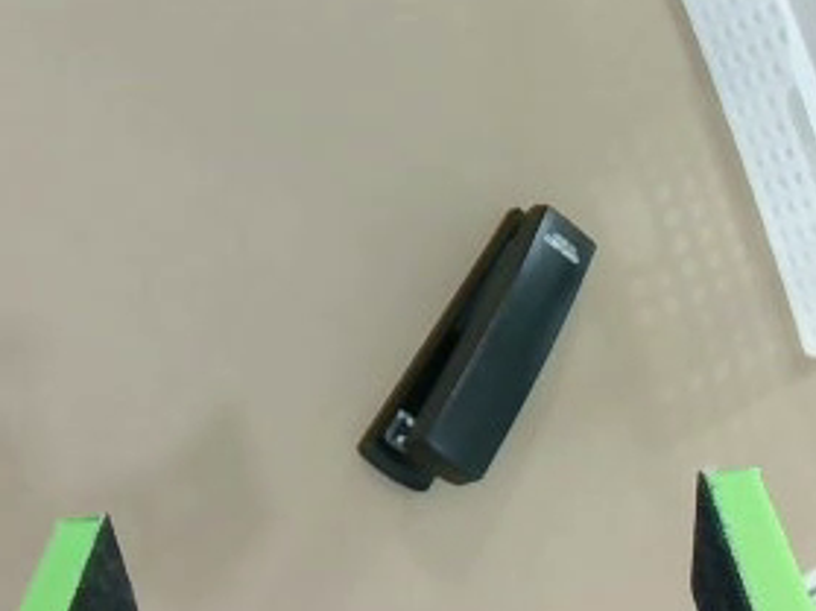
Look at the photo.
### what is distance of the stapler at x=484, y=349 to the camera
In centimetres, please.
About 38 cm.

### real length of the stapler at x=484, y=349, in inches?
About 5 in.

